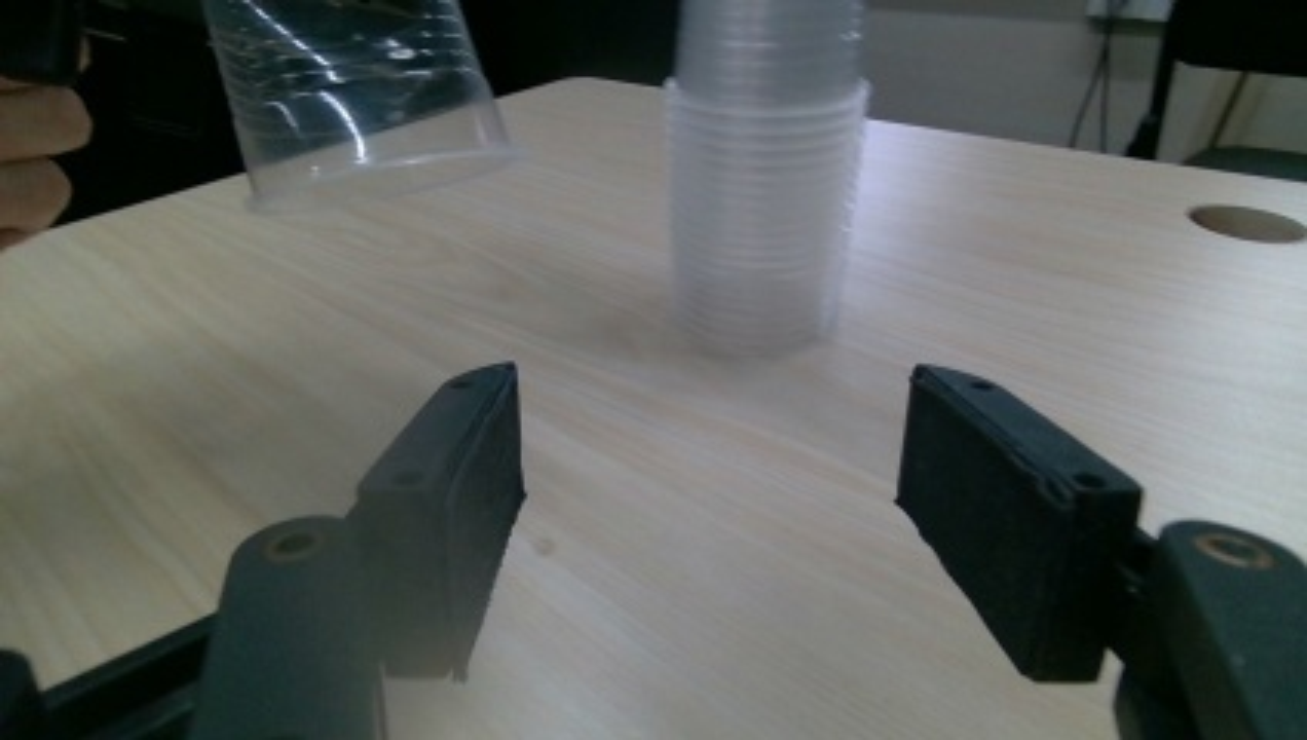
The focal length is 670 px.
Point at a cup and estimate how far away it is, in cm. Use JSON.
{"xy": [365, 115], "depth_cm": 14.3}
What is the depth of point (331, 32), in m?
0.140
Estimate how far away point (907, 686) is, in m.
0.151
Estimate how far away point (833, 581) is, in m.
0.175
